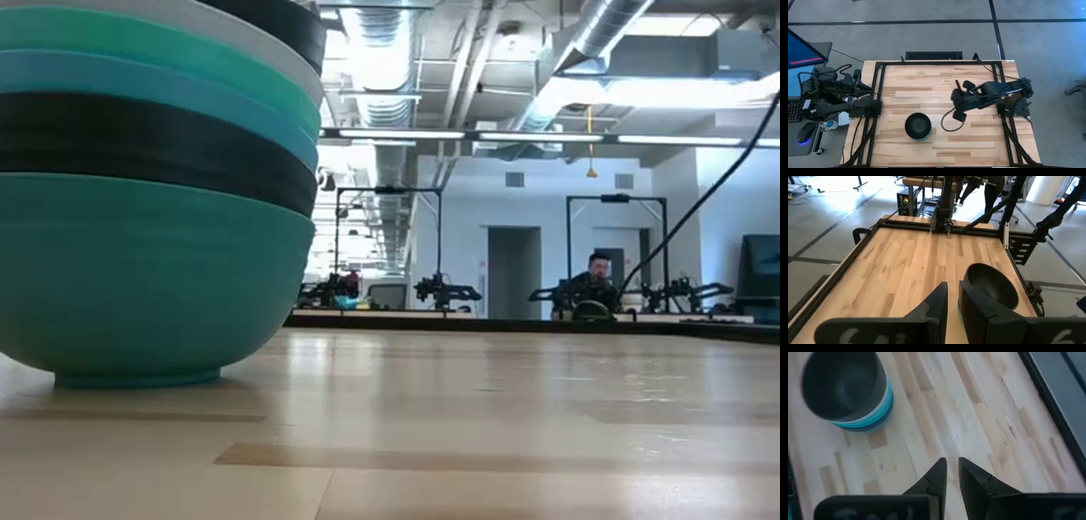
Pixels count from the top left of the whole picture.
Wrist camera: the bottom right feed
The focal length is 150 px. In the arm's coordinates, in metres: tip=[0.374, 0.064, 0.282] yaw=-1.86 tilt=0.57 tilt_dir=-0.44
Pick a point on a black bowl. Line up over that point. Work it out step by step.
Black bowl: pixel (839, 382)
Spot straight below the gripper: (930, 466)
Offset right in the image ≈ -0.203 m
Offset up in the image ≈ 0.172 m
Image right, in the arm's axes = (cos(yaw), sin(yaw)) = (cos(-1.86), sin(-1.86)) = (-0.285, -0.958)
Image up, in the arm's axes = (-sin(yaw), cos(yaw)) = (0.958, -0.285)
Move = offset right × image right + offset up × image up = -0.203 × (-0.285, -0.958) + 0.172 × (0.958, -0.285) = (0.223, 0.145) m
Goal = tip + move = (0.374, 0.064) + (0.223, 0.145) = (0.597, 0.209) m
Length of the move = √(0.223² + 0.145²) = 0.266 m
Lined up before the move (within 0.02 m)? 0.266 ≥ 0.02, so no
